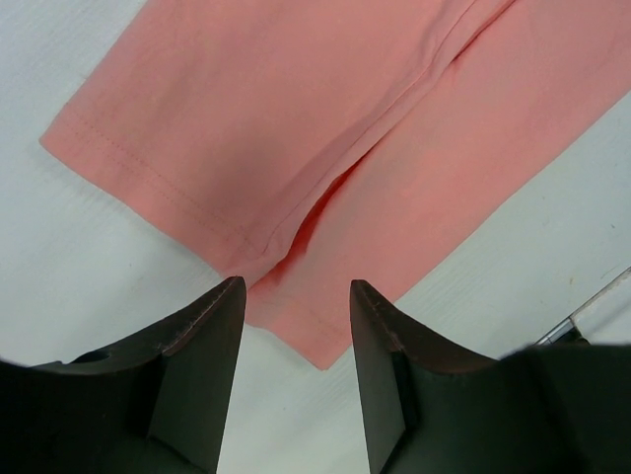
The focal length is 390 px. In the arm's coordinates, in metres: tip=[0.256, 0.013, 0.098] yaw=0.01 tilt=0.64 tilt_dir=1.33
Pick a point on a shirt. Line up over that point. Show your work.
Shirt: at (326, 138)
Spot straight below the gripper: (277, 238)
Error right in the image ≈ 0.029 m
Error up in the image ≈ 0.055 m
Image right, in the arm's axes = (cos(yaw), sin(yaw)) = (cos(0.01), sin(0.01)) = (1.000, 0.010)
Image up, in the arm's axes = (-sin(yaw), cos(yaw)) = (-0.010, 1.000)
Move = error right · image right + error up · image up = 0.029 · (1.000, 0.010) + 0.055 · (-0.010, 1.000) = (0.028, 0.055) m
Target = tip + move = (0.256, 0.013) + (0.028, 0.055) = (0.284, 0.068) m
Distance to move = √(0.028² + 0.055²) = 0.062 m
Lined up already (within 0.02 m)? 0.062 ≥ 0.02, so no
